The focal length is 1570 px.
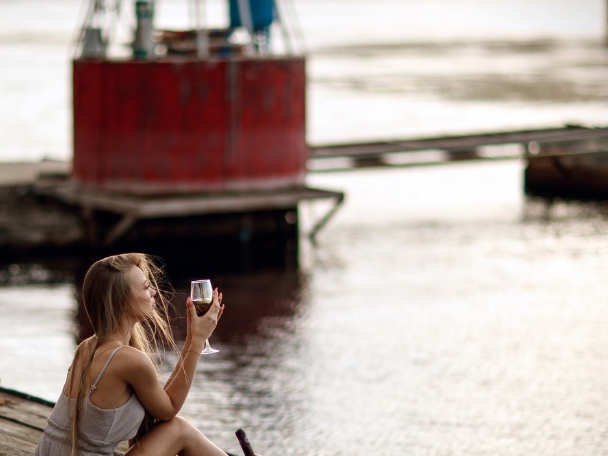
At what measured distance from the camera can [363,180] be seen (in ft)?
76.0

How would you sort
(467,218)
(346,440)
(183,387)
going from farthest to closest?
(467,218)
(346,440)
(183,387)

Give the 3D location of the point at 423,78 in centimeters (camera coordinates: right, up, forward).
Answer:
(321, 401, 4247)

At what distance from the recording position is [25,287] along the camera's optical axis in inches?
572

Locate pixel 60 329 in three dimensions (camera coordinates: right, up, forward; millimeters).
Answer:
(-1961, -821, 12550)

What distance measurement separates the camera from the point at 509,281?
14530 millimetres

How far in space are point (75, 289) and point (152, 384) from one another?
8.72 m

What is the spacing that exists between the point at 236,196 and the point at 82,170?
5.51 feet

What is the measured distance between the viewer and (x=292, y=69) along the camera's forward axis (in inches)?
615

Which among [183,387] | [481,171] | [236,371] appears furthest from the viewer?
[481,171]

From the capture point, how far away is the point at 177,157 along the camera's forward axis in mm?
15294

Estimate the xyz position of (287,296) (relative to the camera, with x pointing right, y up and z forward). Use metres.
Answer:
(-0.15, -0.61, 13.92)

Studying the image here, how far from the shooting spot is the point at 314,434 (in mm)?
9439

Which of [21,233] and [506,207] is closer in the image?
[21,233]

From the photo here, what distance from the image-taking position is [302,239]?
17034 millimetres

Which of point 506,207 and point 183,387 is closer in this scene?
point 183,387

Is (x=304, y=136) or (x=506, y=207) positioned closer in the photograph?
(x=304, y=136)

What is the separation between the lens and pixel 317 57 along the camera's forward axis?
2160 inches

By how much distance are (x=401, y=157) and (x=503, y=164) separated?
4.05 metres

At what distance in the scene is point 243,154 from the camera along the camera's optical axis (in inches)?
608

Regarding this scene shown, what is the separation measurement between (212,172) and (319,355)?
4160mm

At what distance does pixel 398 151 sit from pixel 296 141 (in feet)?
7.05

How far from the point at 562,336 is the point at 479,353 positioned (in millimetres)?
921
